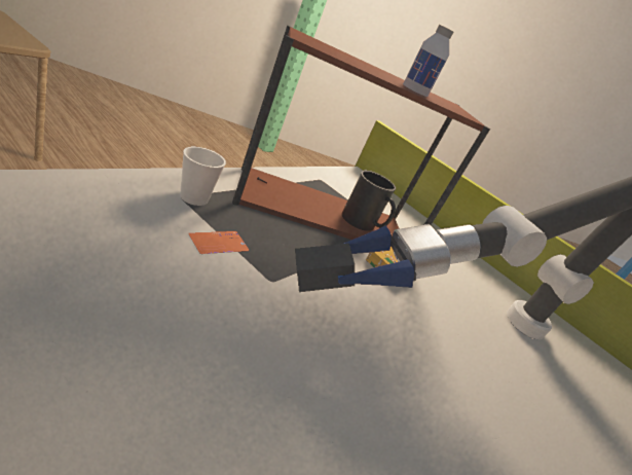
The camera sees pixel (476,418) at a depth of fifty-five centimetres.
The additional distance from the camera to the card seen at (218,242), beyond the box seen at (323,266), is thirteen centimetres.
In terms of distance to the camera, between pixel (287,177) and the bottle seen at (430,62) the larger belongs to pixel (287,177).
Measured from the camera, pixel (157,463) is thirty-seven centimetres away.
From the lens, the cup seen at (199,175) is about sixty-nine centimetres away.
